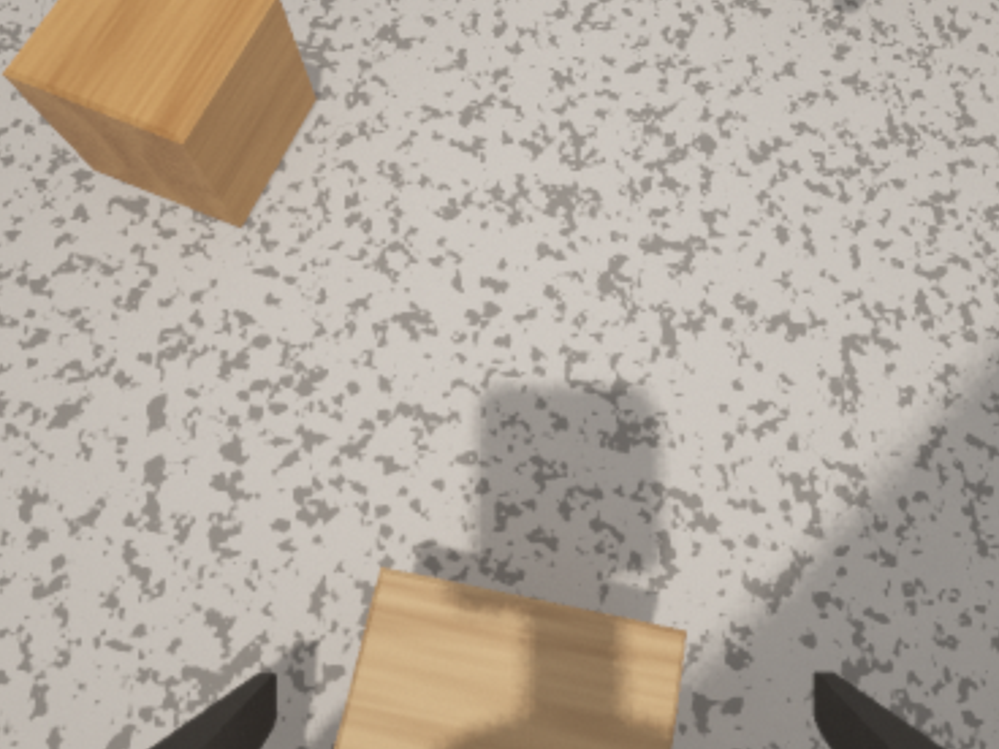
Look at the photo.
- Which direction, left or right, aligns the end effector with the point at 883,516?
- right
- How far to go forward till I'm level with the block seen at 169,77?
- around 24 mm
- From fingertips to the cube seen at 500,725, what's the distance?
- around 23 mm
- Determine the left-right offset of the block seen at 169,77 from the fingertips.
- left 85 mm
- I need to center on the point at 867,375. Shift left or right?
- right
- How far must the jaws travel forward to reach the level of the point at 867,375?
- around 61 mm
